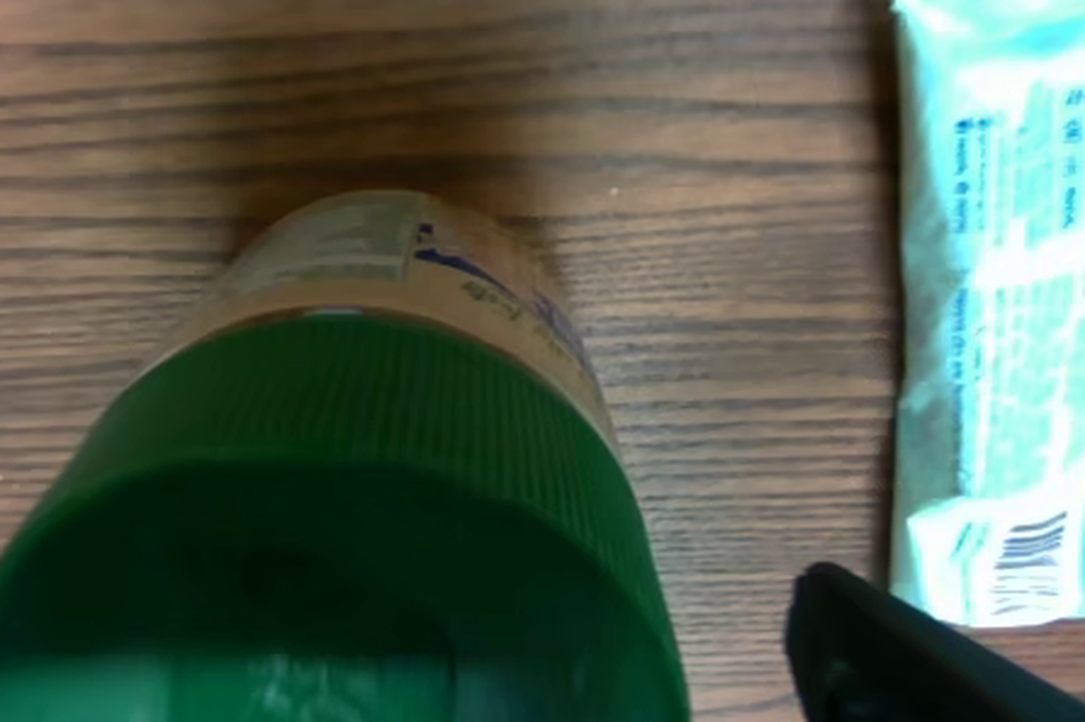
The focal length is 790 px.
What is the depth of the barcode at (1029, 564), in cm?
13.8
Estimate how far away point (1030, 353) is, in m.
0.121
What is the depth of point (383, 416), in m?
0.065
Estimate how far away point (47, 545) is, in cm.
6.3
